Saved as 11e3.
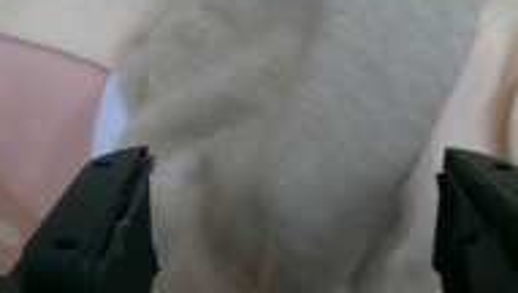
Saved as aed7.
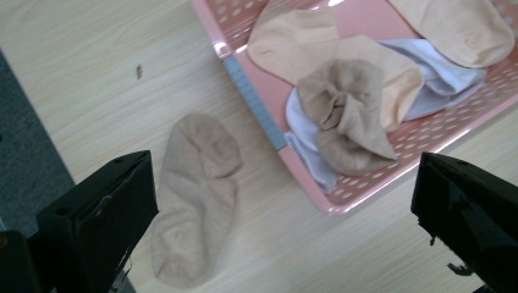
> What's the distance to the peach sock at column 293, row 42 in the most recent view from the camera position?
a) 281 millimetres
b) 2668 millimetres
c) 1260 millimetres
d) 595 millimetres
a
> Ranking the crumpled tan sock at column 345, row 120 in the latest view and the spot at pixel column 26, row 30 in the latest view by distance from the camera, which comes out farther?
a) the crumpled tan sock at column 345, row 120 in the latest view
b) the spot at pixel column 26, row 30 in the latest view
b
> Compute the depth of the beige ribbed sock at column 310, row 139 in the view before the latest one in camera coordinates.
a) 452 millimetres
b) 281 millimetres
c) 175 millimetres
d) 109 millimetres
d
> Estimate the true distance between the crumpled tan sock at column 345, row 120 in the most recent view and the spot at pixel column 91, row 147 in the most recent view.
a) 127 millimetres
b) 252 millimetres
b
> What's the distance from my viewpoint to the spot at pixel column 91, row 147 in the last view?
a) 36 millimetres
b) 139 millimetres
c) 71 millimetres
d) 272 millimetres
d
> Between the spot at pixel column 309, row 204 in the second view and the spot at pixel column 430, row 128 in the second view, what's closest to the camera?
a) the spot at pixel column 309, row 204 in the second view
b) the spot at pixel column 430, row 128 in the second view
b
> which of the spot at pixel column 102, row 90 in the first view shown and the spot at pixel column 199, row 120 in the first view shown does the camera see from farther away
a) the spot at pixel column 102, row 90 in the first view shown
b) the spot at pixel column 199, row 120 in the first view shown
a
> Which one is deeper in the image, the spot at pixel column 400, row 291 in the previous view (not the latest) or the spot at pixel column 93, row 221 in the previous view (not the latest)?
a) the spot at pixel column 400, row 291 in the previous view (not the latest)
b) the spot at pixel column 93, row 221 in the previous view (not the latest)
a
